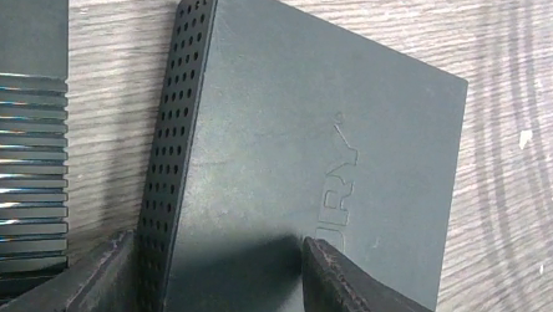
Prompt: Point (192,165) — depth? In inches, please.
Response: Approximately 5.2 inches.

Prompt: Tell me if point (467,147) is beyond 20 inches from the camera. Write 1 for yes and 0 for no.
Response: 0

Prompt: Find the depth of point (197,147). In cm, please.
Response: The camera is 13.2 centimetres from point (197,147).

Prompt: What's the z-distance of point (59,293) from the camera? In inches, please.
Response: Roughly 3.7 inches.

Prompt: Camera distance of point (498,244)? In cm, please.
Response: Close to 24.3 centimetres.

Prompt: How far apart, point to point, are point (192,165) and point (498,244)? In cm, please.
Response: I get 16.6 centimetres.

